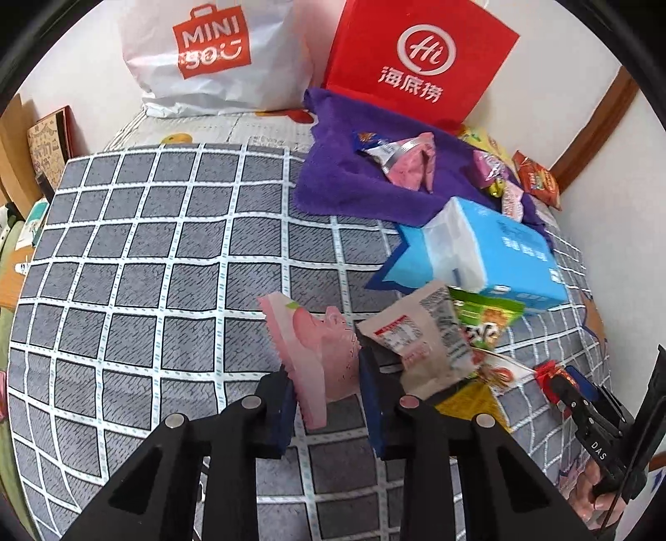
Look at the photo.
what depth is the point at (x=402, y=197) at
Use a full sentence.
The distance from the camera to the point at (x=402, y=197) is 20.3 cm.
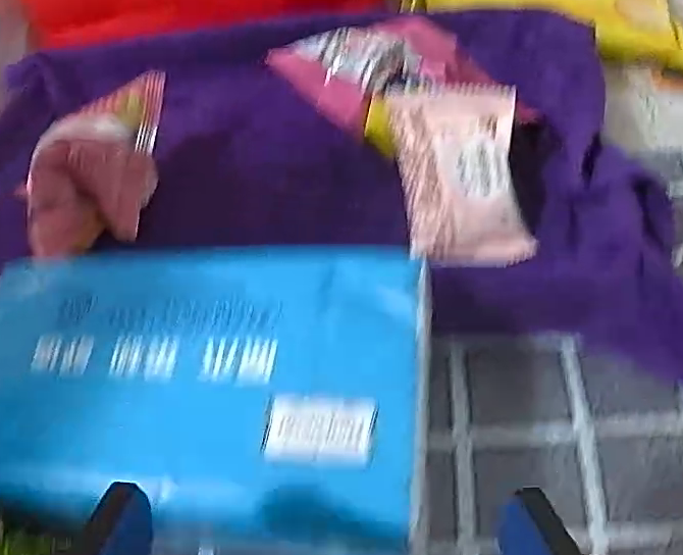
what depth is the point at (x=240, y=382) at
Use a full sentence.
The distance from the camera to the point at (x=240, y=382) is 16.4 cm.
